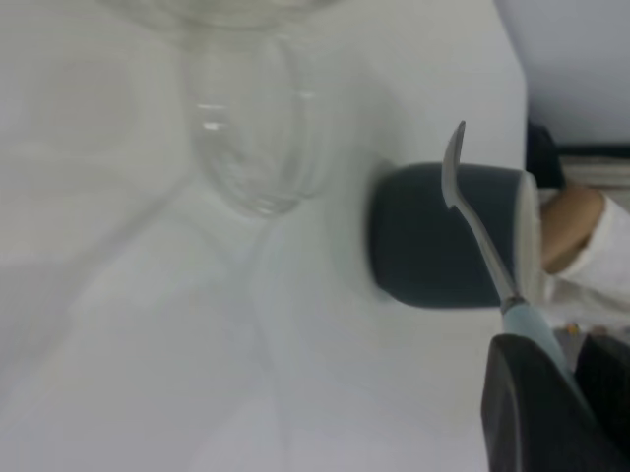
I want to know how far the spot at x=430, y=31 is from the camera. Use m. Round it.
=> 0.48 metres
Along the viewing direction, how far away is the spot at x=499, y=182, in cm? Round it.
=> 35 centimetres
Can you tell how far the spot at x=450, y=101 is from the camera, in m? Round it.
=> 0.53 metres
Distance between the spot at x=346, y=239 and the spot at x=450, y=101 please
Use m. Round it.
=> 0.24 metres
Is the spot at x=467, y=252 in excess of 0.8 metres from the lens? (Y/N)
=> N
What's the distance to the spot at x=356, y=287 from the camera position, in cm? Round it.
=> 36 centimetres
